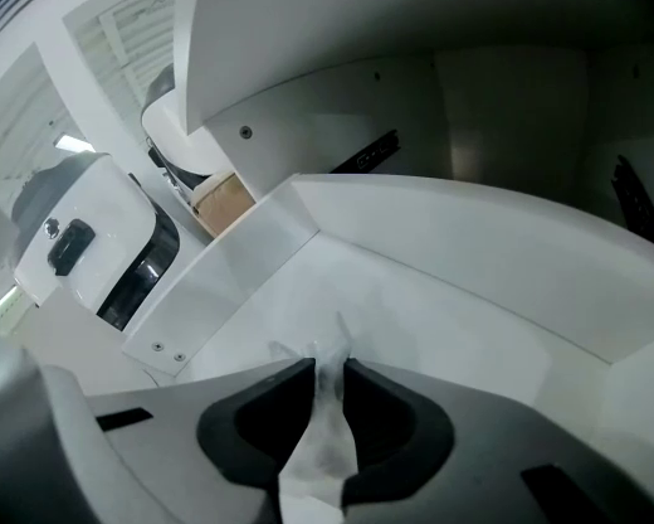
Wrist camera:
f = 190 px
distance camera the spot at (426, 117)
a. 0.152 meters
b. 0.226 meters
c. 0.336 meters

c

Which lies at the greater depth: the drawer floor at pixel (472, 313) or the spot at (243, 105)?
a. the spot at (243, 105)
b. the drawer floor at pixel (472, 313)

a

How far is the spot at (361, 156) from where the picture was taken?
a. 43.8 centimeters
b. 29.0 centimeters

b

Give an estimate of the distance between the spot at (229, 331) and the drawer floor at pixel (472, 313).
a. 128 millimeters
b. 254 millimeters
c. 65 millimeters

b

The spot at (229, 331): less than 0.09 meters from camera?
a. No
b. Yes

a

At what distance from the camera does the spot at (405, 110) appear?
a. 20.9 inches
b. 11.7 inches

b

